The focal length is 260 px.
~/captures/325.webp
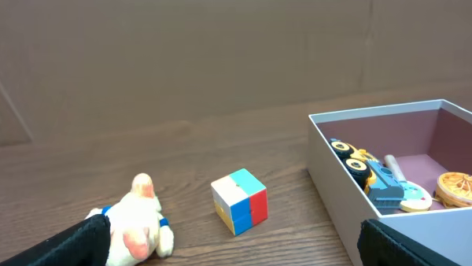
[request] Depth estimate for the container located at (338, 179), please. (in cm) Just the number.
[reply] 26.4
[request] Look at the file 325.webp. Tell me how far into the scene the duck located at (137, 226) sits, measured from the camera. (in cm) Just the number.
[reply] 23.7
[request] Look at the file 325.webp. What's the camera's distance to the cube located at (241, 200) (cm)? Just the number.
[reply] 27.7
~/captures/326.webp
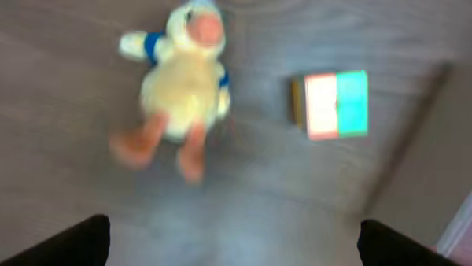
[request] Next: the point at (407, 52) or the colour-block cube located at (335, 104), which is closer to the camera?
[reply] colour-block cube located at (335, 104)
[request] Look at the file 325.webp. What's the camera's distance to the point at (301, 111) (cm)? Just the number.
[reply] 57.4
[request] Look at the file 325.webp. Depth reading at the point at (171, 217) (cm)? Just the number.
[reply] 33.3
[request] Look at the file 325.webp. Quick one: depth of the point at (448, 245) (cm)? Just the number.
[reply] 20.3
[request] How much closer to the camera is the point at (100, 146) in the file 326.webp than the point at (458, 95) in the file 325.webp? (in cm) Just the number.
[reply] 28.9
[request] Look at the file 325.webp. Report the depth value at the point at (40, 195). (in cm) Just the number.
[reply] 40.3
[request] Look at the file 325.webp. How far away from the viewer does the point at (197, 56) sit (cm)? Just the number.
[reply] 54.9
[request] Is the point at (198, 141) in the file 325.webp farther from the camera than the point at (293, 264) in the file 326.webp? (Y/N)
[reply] Y
